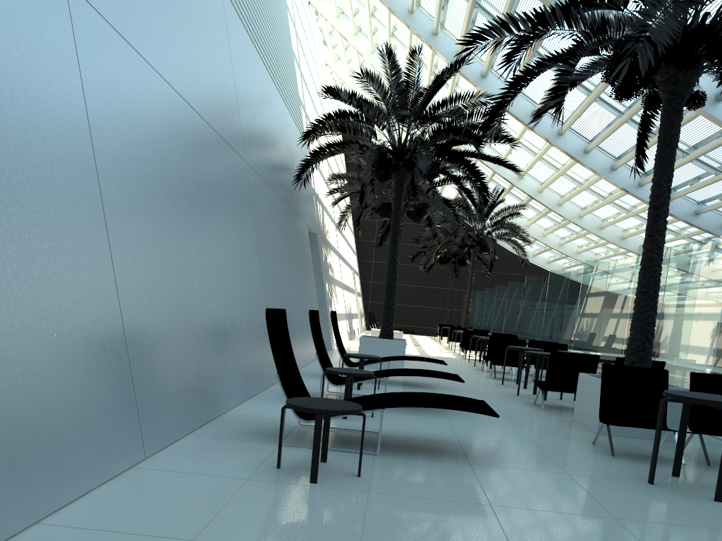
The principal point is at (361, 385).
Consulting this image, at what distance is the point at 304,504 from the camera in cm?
377

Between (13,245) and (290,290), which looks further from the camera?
(290,290)

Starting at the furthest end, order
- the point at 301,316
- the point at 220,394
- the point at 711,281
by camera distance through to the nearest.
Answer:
the point at 301,316 → the point at 711,281 → the point at 220,394

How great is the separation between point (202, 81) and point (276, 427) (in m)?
4.25

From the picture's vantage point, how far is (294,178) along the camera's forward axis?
12768 mm

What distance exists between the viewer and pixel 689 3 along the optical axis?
233 inches

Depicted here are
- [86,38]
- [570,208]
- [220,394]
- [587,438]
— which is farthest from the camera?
[570,208]

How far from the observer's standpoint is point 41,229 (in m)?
3.45

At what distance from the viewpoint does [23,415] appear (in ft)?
10.1

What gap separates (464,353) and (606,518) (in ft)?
49.9

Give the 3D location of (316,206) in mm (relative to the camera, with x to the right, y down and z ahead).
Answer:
(-1292, -5226, 18025)

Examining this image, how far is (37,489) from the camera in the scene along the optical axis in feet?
10.2

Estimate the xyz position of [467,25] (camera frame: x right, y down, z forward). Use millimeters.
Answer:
(2851, -9593, 16408)

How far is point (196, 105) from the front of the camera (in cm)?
681

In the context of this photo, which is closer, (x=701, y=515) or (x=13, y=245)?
(x=13, y=245)

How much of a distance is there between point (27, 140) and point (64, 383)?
4.48 feet

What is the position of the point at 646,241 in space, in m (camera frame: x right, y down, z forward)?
(3.53, -1.77, 7.61)

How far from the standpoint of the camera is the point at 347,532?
3.36 metres

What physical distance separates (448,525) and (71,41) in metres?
3.97

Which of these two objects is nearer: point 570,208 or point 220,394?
point 220,394

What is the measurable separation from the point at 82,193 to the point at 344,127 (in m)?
9.18

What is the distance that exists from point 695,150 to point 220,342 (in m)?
14.4

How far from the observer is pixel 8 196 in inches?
125
